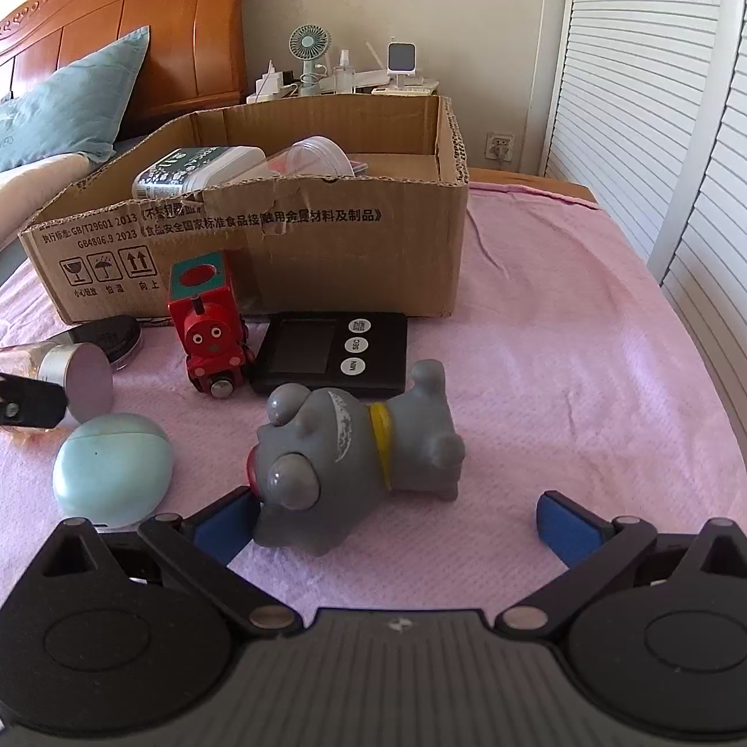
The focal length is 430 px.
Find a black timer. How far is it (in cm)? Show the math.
Location: (358, 351)
Opposite edges: (258, 352), (406, 355)
Span in the image = √((406 − 258)² + (355 − 352)²) = 148 px
Actual span ≈ 6.9 cm
Distance from the camera = focal length × actual span ÷ span in the image = 430 × 6.9 ÷ 148 = 20.0 cm
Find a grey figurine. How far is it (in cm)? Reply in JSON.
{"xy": [329, 457], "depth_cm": 12.6}
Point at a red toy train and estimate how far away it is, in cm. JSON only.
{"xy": [201, 299], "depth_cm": 16.0}
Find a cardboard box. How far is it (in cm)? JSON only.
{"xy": [374, 242], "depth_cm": 18.1}
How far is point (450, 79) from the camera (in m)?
0.967
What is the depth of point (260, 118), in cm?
33.3
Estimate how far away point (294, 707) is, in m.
0.037
